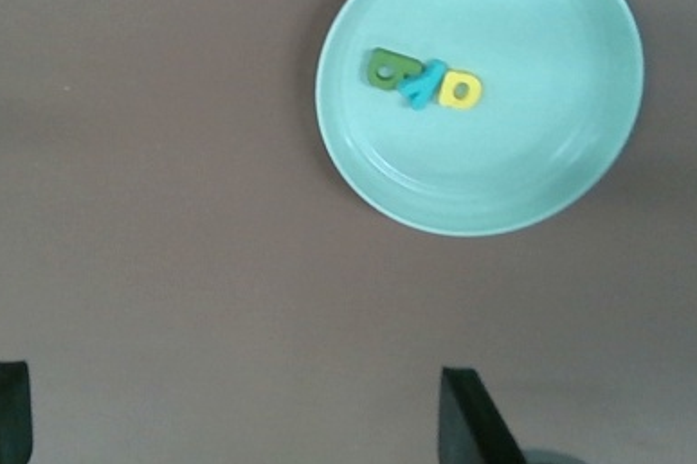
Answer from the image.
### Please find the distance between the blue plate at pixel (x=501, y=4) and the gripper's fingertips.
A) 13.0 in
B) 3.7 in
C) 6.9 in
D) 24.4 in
A)

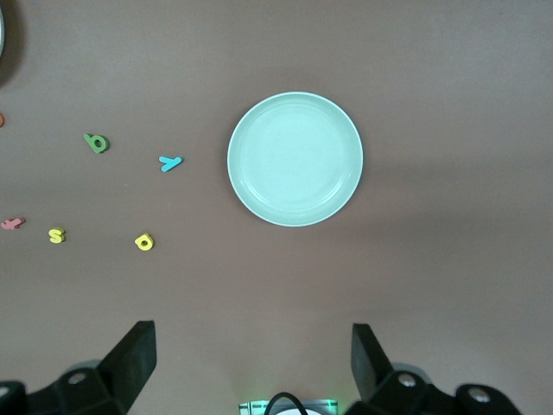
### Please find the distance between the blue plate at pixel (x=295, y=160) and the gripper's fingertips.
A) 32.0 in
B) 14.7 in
B)

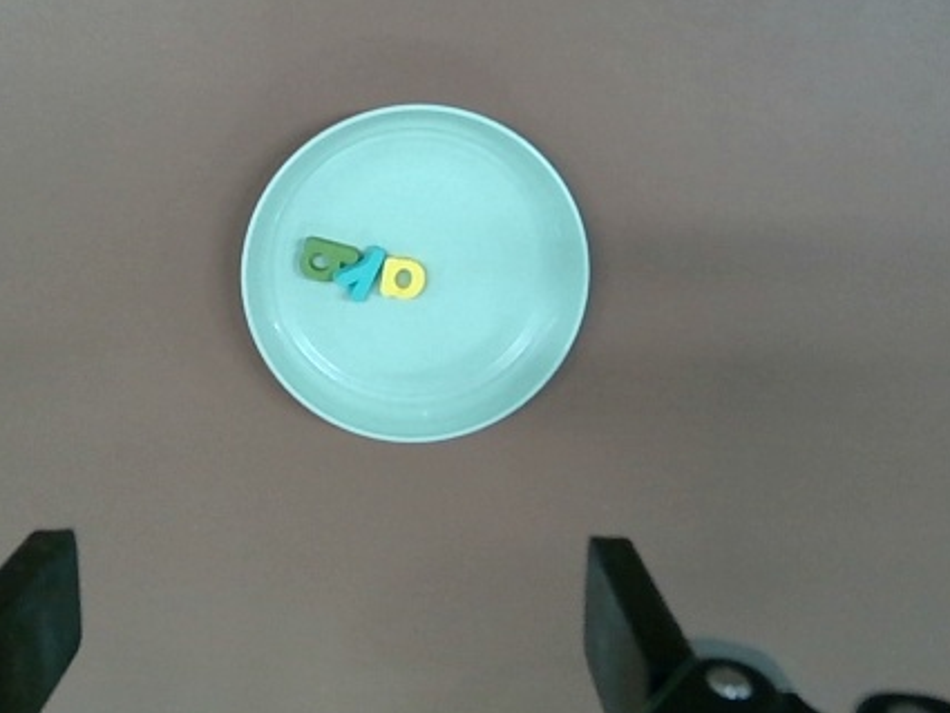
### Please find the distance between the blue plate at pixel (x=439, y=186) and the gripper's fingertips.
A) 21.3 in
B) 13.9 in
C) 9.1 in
B)

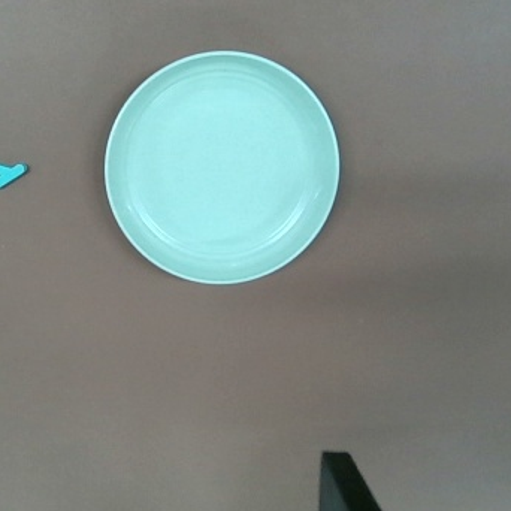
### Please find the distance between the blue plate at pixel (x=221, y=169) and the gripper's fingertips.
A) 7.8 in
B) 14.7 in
B)

